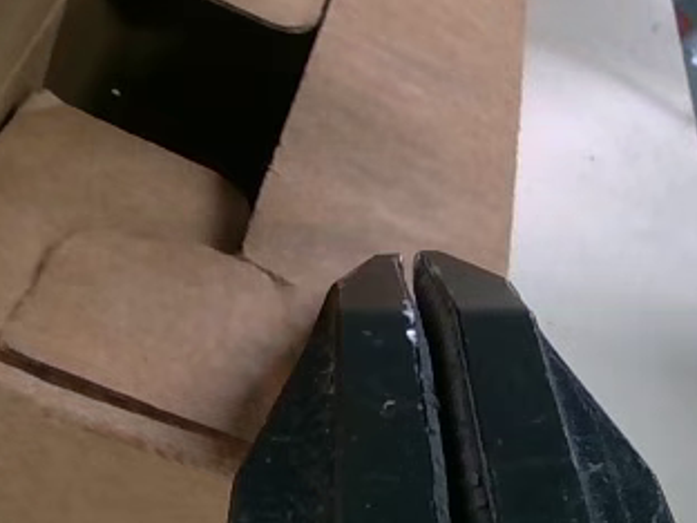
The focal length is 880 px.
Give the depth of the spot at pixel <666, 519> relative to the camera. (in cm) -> approximately 6.4 centimeters
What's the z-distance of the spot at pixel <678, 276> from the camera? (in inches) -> approximately 9.0 inches
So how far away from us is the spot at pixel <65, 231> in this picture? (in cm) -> approximately 9.7 centimeters
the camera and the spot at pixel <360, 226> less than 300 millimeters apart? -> yes
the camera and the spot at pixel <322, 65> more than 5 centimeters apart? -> yes
